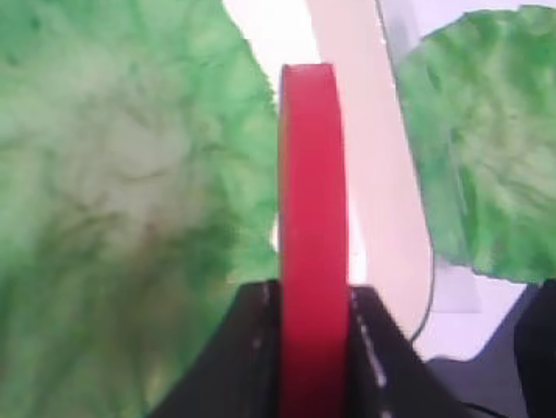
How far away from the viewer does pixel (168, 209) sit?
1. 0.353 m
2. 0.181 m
2.
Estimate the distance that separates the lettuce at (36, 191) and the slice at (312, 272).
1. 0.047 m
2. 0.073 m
2.
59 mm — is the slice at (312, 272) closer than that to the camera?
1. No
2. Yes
1.
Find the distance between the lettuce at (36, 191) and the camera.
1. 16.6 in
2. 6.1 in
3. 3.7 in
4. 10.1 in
2.
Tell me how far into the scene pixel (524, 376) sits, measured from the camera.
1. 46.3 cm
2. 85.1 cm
1.
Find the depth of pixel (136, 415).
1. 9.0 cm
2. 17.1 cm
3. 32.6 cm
2.
